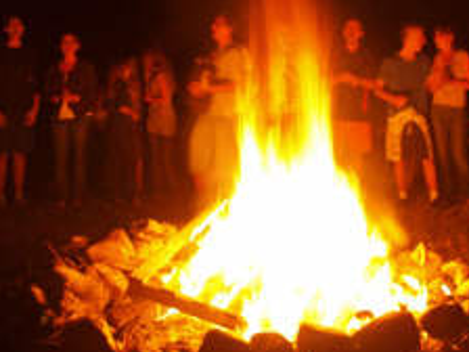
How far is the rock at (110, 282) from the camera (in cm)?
549.2
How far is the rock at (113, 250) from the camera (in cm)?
602.9
